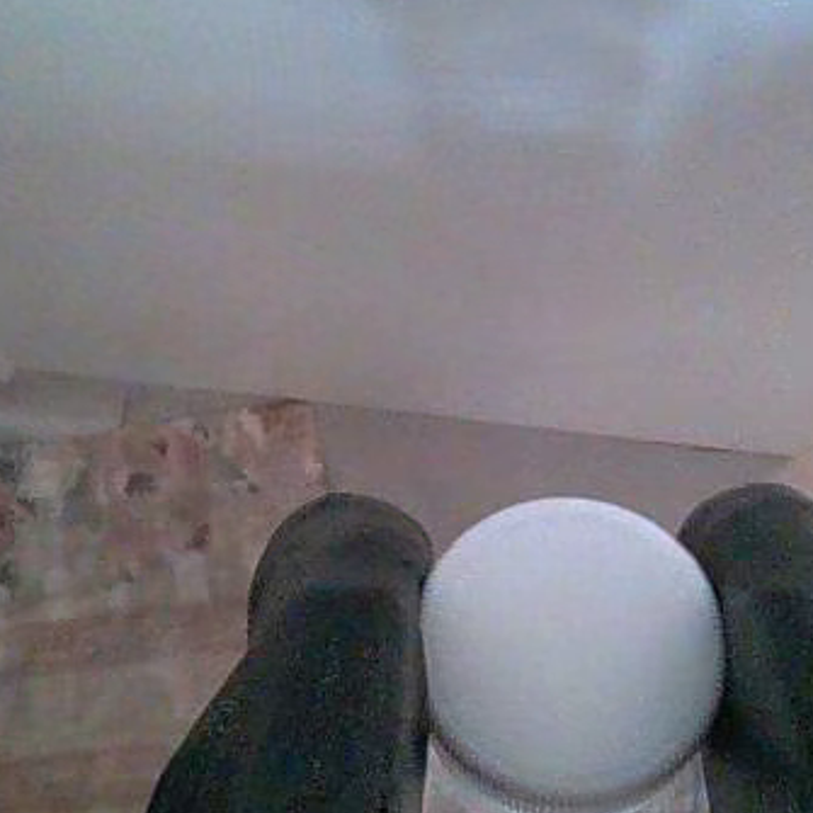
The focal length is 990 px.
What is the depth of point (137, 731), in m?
0.66
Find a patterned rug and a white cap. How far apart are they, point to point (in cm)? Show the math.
Patterned rug: pixel (47, 593), depth ~ 67.7 cm
White cap: pixel (569, 617), depth ~ 8.2 cm
Offset across the image ~ 31.5 cm
Depth offset = 67.7 - 8.2 = 59.5 cm
Distance = sqrt(offset across the image**2 + depth offset**2) = sqrt(31.5**2 + 59.5**2) = 67.3 cm
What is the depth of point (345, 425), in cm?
66.9
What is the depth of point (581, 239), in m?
0.30
